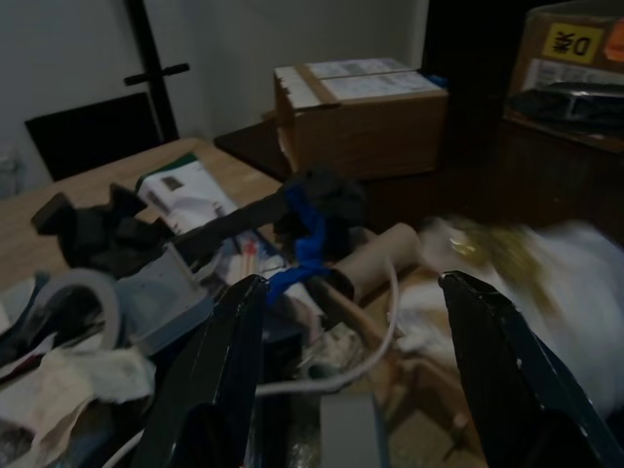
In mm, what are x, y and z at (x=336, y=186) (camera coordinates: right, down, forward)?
(13, -42, 397)

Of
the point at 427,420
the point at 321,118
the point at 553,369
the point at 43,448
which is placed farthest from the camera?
the point at 321,118

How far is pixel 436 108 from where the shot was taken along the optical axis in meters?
0.533

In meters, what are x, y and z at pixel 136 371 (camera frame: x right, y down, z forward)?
(-0.092, 0.071, 0.191)

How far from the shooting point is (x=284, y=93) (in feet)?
1.821

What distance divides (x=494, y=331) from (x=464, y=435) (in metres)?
0.209

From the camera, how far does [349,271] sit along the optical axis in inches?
13.66

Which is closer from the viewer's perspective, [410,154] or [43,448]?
[43,448]

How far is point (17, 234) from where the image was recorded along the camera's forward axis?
44.1 cm

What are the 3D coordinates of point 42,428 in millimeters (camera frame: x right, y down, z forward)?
(-115, 82, 158)

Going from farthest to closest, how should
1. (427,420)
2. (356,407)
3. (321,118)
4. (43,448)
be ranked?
(321,118) → (427,420) → (356,407) → (43,448)

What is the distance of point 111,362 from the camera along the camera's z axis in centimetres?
18.9

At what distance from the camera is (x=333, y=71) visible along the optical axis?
61.5cm

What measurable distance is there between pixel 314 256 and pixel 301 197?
0.056 meters

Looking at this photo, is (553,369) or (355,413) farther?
(355,413)

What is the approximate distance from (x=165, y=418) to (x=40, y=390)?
0.158 meters

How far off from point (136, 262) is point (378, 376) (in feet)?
0.633

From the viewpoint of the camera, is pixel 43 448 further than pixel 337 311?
No

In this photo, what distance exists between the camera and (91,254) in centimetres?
30.3

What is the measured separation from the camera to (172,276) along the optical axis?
0.858 feet

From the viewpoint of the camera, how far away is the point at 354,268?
1.147 ft

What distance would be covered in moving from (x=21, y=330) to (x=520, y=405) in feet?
0.867

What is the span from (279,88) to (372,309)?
0.389 m
